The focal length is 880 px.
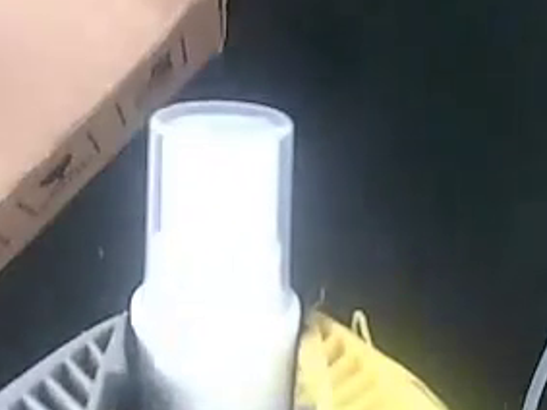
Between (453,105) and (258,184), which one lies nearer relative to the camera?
(258,184)

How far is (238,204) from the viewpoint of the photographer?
0.109m

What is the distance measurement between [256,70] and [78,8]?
0.180 ft

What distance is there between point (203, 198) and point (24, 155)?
0.152m

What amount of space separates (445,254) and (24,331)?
4.71 inches

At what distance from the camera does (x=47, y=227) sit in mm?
247

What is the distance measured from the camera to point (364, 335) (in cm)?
24.1

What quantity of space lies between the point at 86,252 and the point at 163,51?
61 millimetres

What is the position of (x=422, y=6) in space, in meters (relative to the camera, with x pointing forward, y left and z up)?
(0.263, -0.044, 0.059)

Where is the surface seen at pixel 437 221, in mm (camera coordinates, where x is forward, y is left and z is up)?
(250, -47, -5)

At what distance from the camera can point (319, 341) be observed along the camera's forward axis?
0.120m

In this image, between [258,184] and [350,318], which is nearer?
[258,184]

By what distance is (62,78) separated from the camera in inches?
9.90

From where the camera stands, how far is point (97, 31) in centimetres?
25.4

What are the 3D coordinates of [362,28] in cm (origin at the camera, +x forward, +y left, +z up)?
(26.1, -2.6, 5.2)

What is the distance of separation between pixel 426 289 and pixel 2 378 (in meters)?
0.119

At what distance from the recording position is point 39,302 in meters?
0.241

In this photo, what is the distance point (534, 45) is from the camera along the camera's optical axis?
0.859ft

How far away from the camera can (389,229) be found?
0.249 meters

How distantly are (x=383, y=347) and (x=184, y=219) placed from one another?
0.475ft

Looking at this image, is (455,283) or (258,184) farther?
(455,283)
